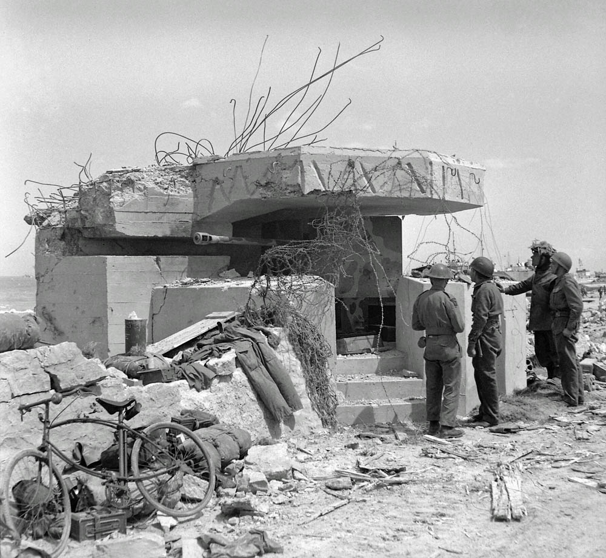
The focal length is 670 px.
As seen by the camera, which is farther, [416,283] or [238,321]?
[416,283]

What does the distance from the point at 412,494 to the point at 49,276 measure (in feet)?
20.5

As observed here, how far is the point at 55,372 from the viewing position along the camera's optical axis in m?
4.62

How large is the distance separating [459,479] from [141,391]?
260 centimetres

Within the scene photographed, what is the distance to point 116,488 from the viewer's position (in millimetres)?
4191

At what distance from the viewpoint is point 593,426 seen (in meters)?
6.96

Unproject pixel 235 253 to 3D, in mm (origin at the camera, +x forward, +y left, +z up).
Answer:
(10367, 1051, 391)

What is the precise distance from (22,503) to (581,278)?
190 ft

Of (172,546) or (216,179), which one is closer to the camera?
(172,546)

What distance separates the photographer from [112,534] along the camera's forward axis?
160 inches

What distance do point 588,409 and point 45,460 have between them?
6177 mm

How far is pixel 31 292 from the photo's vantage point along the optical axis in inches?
2776

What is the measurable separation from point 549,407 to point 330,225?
3.42 metres

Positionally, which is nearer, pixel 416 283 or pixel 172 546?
pixel 172 546

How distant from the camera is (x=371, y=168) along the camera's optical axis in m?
8.69

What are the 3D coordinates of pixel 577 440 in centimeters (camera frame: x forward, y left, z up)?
(643, -265, -155)

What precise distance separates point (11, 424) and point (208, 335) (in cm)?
286

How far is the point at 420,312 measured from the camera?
706 centimetres

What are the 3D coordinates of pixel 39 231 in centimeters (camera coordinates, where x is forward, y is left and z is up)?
(938, 371, 67)

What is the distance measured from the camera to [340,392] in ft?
26.8

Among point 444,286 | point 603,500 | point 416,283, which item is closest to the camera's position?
point 603,500

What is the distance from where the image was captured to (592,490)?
4914mm

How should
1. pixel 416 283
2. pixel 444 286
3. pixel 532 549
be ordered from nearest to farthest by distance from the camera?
1. pixel 532 549
2. pixel 444 286
3. pixel 416 283
